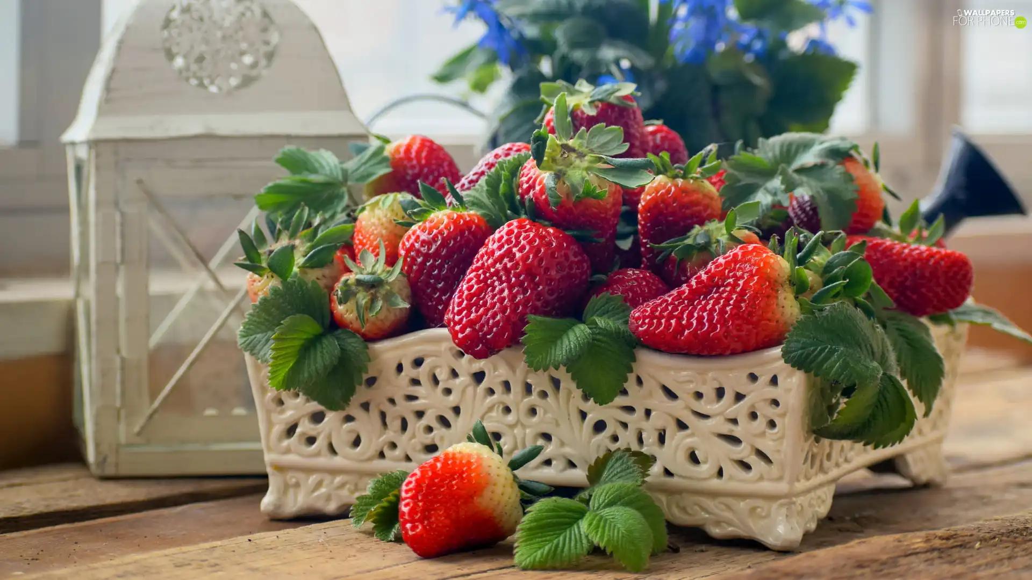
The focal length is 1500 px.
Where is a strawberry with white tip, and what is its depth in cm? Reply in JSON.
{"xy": [372, 297], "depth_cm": 46.0}
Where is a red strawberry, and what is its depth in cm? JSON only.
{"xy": [722, 307], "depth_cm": 42.3}
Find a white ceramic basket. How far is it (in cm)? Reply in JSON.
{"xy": [660, 414], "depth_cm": 44.5}
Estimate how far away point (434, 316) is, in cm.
46.8
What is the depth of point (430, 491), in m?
0.425
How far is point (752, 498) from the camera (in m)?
0.440
